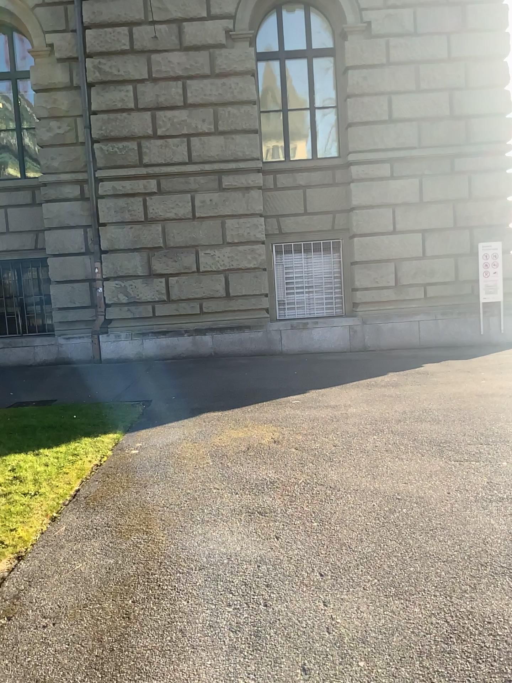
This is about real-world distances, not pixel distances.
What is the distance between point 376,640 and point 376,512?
3.89 feet

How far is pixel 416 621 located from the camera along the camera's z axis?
7.68ft

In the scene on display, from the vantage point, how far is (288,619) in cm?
240

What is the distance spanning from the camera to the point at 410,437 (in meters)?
4.84

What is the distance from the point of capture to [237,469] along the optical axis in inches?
170

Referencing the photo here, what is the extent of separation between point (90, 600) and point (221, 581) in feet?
1.99

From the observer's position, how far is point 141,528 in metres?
3.33

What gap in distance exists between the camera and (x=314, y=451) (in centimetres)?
468

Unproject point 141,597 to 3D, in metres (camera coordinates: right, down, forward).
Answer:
(-0.52, 1.21, 2.60)

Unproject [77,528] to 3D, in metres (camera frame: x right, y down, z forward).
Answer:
(-1.06, 1.15, 3.36)

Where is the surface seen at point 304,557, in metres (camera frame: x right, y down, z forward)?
(0.25, 1.14, 2.88)

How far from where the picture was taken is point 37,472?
14.3ft

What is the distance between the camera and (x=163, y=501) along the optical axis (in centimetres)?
373

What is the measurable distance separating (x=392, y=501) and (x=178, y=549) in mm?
1363

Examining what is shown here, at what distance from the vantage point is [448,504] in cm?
345
